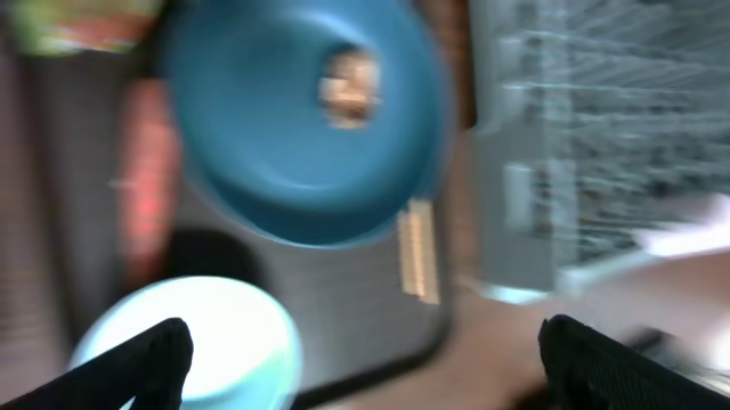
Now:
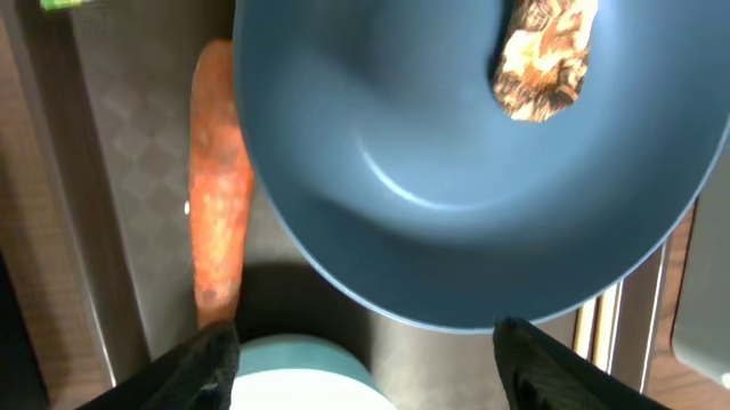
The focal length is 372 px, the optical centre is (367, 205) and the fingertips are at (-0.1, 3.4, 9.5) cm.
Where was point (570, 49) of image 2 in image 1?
[363, 89]
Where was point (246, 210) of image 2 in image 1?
[173, 183]
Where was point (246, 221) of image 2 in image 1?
[173, 192]
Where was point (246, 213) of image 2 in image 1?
[173, 185]
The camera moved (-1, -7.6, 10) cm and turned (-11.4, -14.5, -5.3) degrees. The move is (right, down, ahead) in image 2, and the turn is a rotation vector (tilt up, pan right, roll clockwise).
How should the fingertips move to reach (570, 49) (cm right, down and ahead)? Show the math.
In image 1: (363, 89)
Lens distortion: small
Corrected for the turn = (363, 89) rotated by (11.4, 14.5, 5.3) degrees = (479, 0)
Shift in x = 479 - 570 = -91 px
Pixels from centre = 479 - 367 = 112 px
Depth = (focal length * move right - pixels from centre * move ahead) / shift = (372 * (-1) - 112 * 10) / (-91) = (-372 - 1120) / (-91) = -1492 / (-91) = 16.4 cm
Right of the camera ≈ 9.1 cm
Down from the camera ≈ -7.0 cm
Offset = (right, down, depth) - fingertips = (9.1, -7.0, 16.4) - (-0.1, 3.4, 9.5) = (9.2, -10.4, 6.9) cm
Between the fingers? no
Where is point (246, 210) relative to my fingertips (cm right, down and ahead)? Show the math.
In image 1: (173, 183)
Lens distortion: small
Corrected for the turn = (173, 183) rotated by (11.4, 14.5, 5.3) degrees = (282, 99)
Shift in y = 99 - 210 = -111 px
Pixels from centre = 99 - 205 = -106 px
Depth = (focal length * move down - pixels from centre * move ahead) / shift = (372 * (-7.6) - (-106) * 10) / (-111) = (-2827.2 - (-1060)) / (-111) = -1767.2 / (-111) = 15.9 cm
Right of the camera = (x - centre x) * depth / focal length = (246 - 367) * 15.9 / 372 = -5.2 cm
Down from the camera = (y - centre y) * depth / focal length = (210 - 205) * 15.9 / 372 = 0.2 cm
Offset = (right, down, depth) - fingertips = (-5.2, 0.2, 15.9) - (-0.1, 3.4, 9.5) = (-5.1, -3.2, 6.4) cm
Between the fingers? no
